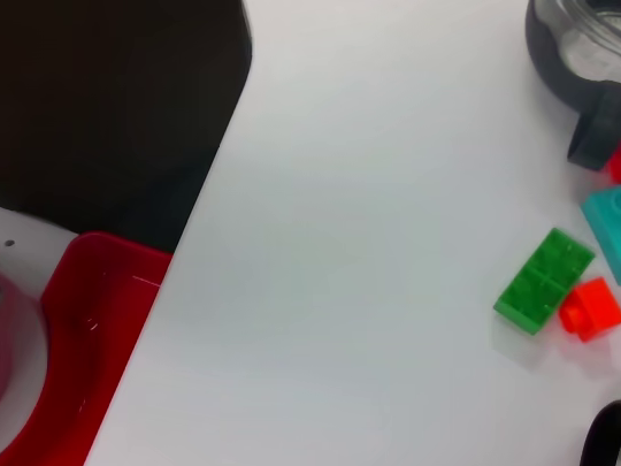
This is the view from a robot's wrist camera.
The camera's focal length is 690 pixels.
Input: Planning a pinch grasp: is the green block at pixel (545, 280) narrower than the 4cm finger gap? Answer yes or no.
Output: yes
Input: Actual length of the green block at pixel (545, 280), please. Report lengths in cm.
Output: 3cm
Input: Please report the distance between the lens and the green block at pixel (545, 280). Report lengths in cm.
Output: 23cm
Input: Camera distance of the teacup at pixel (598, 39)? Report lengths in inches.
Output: 8in
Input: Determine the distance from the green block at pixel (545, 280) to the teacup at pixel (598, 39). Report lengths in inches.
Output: 3in
